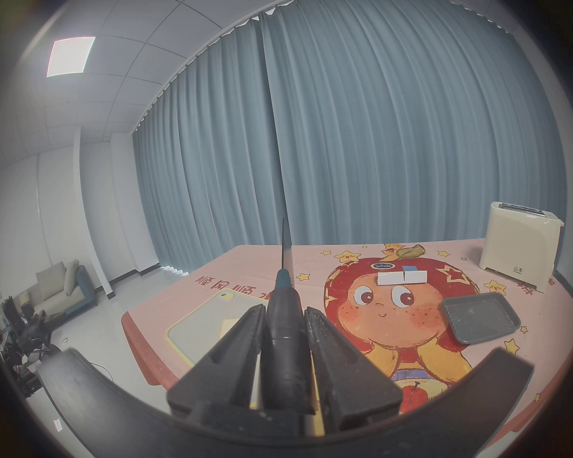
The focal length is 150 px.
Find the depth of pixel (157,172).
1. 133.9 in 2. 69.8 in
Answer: 2
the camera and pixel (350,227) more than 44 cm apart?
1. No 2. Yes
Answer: 2
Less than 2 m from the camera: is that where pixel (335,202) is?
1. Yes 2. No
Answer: 1
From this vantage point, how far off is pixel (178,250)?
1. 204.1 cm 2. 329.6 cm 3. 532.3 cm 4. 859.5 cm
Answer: 1
